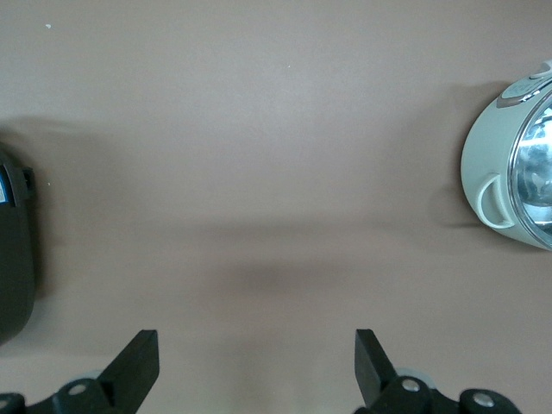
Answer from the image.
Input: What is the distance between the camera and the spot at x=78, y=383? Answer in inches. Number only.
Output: 4.5
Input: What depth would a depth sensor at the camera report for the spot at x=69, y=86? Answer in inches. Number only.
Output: 20.8
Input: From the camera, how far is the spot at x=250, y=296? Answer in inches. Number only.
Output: 23.1
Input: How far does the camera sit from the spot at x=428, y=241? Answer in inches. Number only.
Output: 22.1
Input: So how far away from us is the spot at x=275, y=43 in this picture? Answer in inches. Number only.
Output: 20.0
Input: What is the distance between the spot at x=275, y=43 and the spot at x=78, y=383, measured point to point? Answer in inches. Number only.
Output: 20.0
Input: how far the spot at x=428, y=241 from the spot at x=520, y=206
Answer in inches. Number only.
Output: 6.4
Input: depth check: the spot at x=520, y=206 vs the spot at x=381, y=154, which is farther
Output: spot at x=381, y=154
